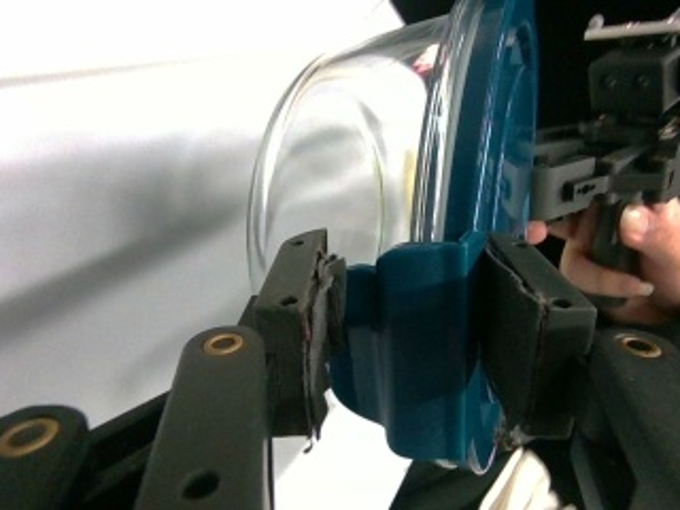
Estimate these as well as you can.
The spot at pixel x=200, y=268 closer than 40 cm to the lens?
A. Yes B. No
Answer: A.
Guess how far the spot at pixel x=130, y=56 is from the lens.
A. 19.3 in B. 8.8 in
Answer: B.
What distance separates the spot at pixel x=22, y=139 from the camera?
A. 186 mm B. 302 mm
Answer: A.
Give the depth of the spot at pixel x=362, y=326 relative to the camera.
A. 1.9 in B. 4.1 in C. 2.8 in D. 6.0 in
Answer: B.
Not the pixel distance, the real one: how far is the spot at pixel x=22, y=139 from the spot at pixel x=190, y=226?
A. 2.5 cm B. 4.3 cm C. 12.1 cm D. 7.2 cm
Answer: D.
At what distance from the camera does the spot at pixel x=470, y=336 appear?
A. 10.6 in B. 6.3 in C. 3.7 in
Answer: C.
